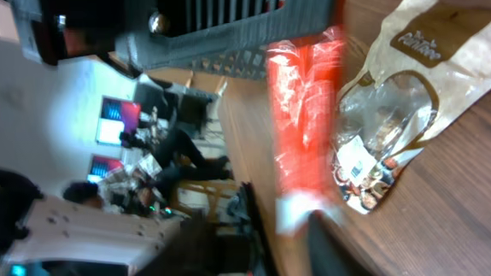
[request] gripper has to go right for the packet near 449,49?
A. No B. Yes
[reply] B.
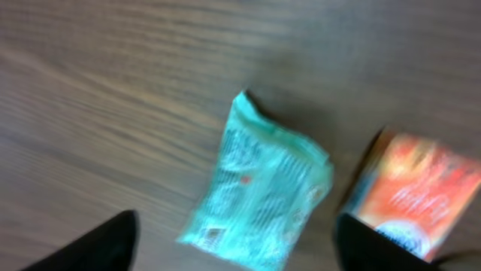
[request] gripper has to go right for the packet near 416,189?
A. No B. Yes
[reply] B.
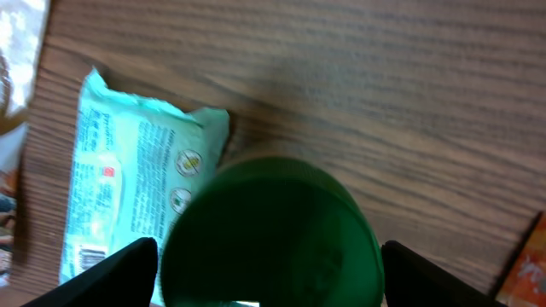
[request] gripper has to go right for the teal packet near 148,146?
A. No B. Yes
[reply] A.
